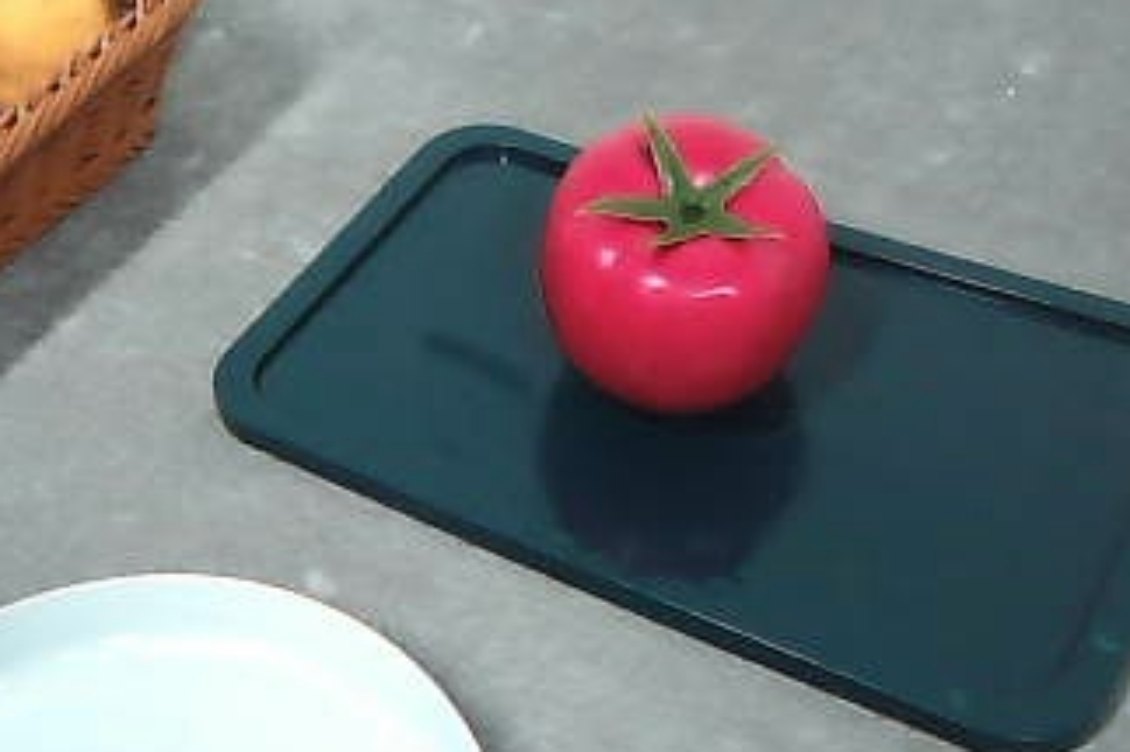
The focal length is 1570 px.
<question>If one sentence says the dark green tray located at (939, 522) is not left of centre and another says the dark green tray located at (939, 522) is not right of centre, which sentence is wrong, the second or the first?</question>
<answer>The second</answer>
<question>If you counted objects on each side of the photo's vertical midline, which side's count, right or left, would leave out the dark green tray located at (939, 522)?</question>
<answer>Left</answer>
